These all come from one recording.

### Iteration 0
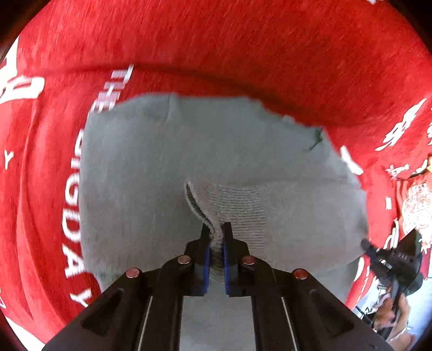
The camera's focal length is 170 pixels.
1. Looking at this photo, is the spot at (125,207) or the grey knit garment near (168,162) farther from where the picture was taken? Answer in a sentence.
Of the spot at (125,207) and the grey knit garment near (168,162), the more remote from the camera is the grey knit garment near (168,162).

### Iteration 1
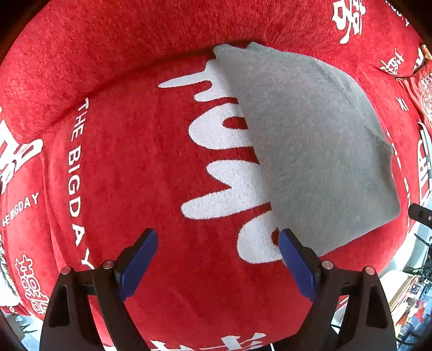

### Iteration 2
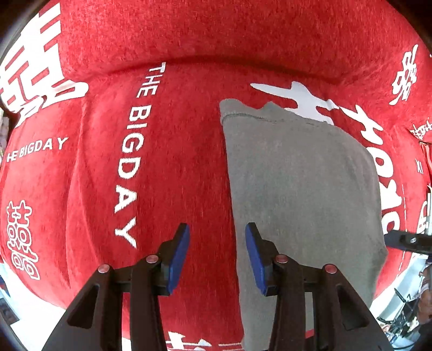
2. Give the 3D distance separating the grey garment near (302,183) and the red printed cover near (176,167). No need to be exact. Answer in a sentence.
A straight line from the grey garment near (302,183) to the red printed cover near (176,167) would be 14 cm long.
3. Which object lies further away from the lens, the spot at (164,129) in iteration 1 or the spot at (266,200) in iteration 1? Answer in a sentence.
Comparing how far the spot at (164,129) in iteration 1 and the spot at (266,200) in iteration 1 are from the camera, the farther is the spot at (164,129) in iteration 1.
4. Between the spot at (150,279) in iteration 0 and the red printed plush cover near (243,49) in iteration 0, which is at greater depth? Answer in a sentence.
Between the spot at (150,279) in iteration 0 and the red printed plush cover near (243,49) in iteration 0, the more distant from the lens is the red printed plush cover near (243,49) in iteration 0.
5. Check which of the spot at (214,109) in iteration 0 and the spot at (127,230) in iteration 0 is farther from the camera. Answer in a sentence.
In terms of distance to the camera, between the spot at (214,109) in iteration 0 and the spot at (127,230) in iteration 0 the larger belongs to the spot at (214,109) in iteration 0.
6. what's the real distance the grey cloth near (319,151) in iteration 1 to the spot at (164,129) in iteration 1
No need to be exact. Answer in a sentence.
From the grey cloth near (319,151) in iteration 1 to the spot at (164,129) in iteration 1 it is 19 cm.
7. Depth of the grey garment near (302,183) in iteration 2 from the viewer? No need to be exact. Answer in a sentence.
The grey garment near (302,183) in iteration 2 has a depth from the camera of 14 cm.
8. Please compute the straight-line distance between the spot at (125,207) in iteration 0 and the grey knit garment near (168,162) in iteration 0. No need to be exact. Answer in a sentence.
The distance from the spot at (125,207) in iteration 0 to the grey knit garment near (168,162) in iteration 0 is 6 cm.
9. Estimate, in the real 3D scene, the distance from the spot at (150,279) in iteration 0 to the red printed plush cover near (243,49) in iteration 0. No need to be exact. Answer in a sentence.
The 3D distance between the spot at (150,279) in iteration 0 and the red printed plush cover near (243,49) in iteration 0 comes to 20 cm.
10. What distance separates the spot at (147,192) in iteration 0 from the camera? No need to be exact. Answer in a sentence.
From the lens, the spot at (147,192) in iteration 0 is about 14 cm away.
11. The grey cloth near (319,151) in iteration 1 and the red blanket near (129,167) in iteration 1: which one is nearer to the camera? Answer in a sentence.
Checking the grey cloth near (319,151) in iteration 1 against the red blanket near (129,167) in iteration 1, the one with less depth is the grey cloth.
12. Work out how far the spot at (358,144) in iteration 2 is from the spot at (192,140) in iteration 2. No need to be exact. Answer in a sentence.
The spot at (192,140) in iteration 2 lies at a distance from the spot at (358,144) in iteration 2 of about 23 cm.
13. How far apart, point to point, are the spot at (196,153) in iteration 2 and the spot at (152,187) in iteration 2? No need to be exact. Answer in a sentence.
From the spot at (196,153) in iteration 2 to the spot at (152,187) in iteration 2 it is 7 cm.
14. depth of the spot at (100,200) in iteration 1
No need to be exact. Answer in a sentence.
Looking through the camera, the spot at (100,200) in iteration 1 is about 18 cm away.
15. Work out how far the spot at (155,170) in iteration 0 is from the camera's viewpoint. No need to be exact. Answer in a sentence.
The distance from the camera to the spot at (155,170) in iteration 0 is 14 cm.
